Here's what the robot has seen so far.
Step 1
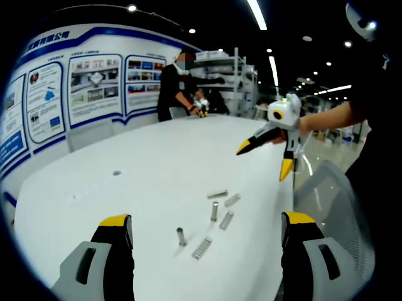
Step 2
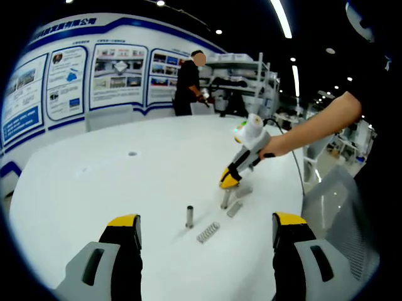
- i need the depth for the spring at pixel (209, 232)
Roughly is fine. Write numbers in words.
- Two hundred twenty-six millimetres.
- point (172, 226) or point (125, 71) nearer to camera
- Point (172, 226).
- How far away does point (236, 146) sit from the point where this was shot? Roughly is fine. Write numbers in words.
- Six hundred ninety-four millimetres.
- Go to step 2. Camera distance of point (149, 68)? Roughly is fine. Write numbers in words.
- One thousand eight hundred thirty-nine millimetres.
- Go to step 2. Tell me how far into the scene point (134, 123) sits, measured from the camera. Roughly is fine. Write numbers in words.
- Nine hundred sixty-seven millimetres.
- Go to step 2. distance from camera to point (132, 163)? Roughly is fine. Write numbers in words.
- Four hundred twenty-eight millimetres.
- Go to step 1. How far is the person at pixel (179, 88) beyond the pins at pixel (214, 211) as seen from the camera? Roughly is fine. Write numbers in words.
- One thousand one hundred forty-two millimetres.
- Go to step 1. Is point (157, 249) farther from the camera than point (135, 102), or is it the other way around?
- Point (135, 102).
